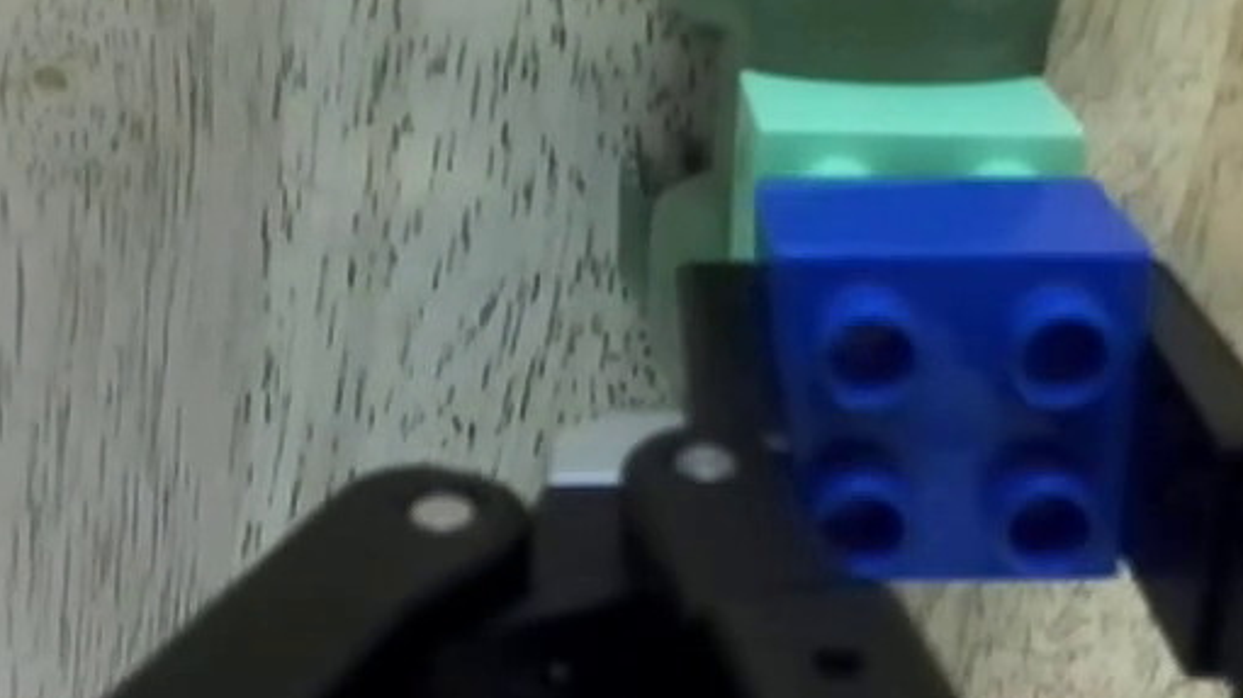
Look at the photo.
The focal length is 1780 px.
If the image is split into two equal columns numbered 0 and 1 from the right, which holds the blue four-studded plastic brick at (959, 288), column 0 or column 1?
column 0
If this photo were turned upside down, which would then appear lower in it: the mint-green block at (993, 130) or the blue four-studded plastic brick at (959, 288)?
the mint-green block
